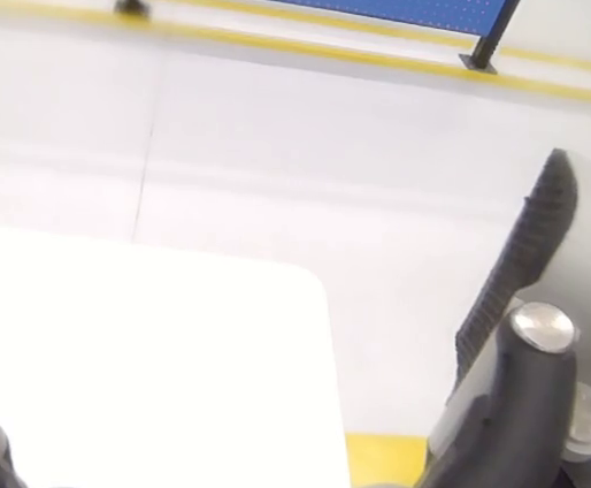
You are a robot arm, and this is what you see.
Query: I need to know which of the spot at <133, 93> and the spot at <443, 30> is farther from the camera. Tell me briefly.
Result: Probably the spot at <443, 30>.
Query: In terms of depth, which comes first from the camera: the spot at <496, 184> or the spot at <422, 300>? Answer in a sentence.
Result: The spot at <422, 300> is in front.
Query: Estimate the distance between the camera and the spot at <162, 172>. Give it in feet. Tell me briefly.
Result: Close to 4.7 feet.
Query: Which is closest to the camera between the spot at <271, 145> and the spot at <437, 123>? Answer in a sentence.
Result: The spot at <271, 145> is in front.
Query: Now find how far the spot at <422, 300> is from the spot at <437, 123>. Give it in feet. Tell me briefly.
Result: Looks like 2.5 feet.
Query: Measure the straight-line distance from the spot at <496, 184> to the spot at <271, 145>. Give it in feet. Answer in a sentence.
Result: I get 2.3 feet.
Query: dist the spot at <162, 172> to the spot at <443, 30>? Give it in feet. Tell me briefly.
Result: Somewhere around 4.6 feet.
